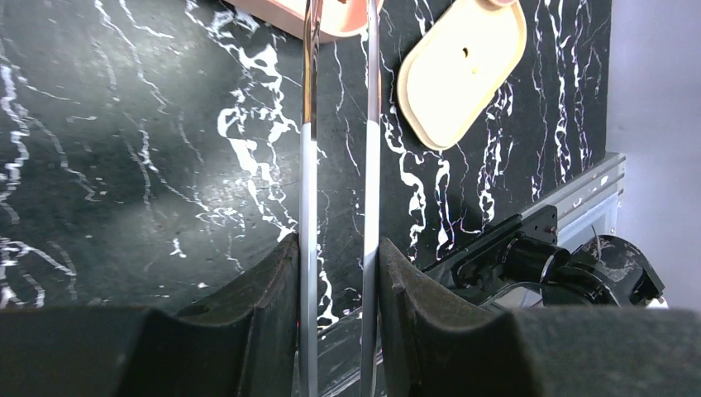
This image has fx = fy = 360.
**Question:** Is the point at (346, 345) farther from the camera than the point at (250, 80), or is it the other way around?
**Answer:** the point at (346, 345)

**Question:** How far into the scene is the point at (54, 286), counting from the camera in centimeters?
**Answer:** 22.3 centimeters

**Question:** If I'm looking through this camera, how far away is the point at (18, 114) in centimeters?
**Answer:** 19.7 centimeters

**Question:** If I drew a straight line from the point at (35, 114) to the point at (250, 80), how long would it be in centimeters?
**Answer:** 12.8 centimeters

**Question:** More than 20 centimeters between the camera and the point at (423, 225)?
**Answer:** yes

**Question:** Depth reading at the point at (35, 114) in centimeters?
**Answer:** 20.1 centimeters

